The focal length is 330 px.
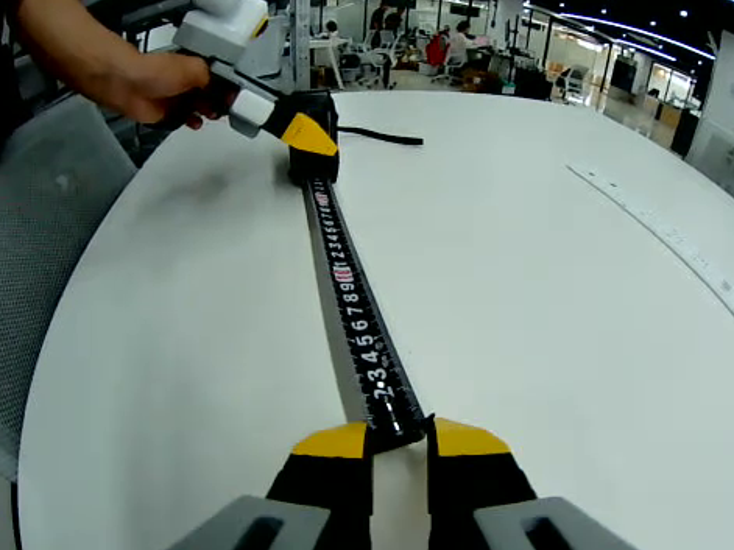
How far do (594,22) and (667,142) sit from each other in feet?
9.21

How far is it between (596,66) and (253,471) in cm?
709.3

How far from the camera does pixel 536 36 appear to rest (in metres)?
4.23

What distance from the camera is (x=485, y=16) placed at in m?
4.52

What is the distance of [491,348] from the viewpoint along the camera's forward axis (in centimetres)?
16.8

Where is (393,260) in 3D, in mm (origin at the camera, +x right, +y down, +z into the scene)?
(18, -9, 223)

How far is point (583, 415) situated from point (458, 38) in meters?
5.63

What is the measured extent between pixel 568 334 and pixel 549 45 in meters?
6.54

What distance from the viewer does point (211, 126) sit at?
1.622 ft

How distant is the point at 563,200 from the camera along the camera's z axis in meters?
0.29

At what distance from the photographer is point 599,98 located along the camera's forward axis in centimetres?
415.6

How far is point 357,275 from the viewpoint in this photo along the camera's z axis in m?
0.20

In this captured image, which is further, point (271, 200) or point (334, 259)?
point (271, 200)

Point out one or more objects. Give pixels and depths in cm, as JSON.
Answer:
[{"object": "blade", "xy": [352, 304], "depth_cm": 17.9}]

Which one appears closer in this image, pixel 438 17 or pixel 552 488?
pixel 552 488

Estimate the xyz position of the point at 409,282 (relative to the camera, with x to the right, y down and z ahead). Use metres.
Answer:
(0.026, 0.005, 0.207)

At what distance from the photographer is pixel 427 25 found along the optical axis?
478.9cm
